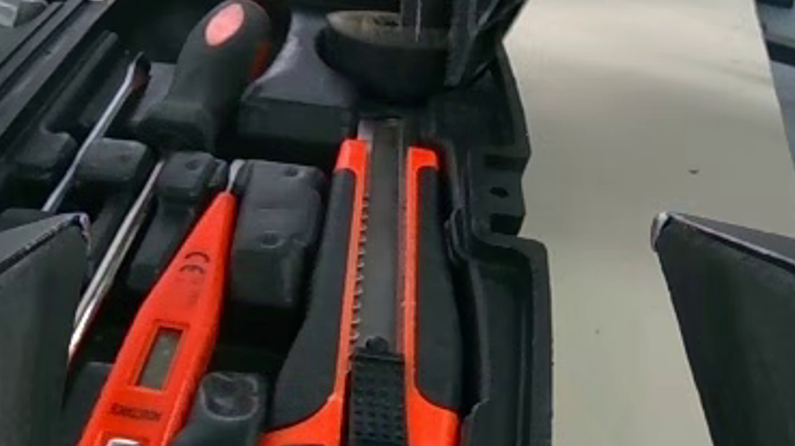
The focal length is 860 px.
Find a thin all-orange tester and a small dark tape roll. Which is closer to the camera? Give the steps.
Thin all-orange tester: pixel (145, 384), depth ~ 16.6 cm
Small dark tape roll: pixel (384, 50), depth ~ 26.9 cm
Depths: 16.6 < 26.9
Closer to the camera: thin all-orange tester
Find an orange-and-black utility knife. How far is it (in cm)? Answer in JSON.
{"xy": [371, 371], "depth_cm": 17.2}
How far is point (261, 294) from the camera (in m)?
0.194
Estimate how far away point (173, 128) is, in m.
0.234
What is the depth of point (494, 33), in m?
0.266
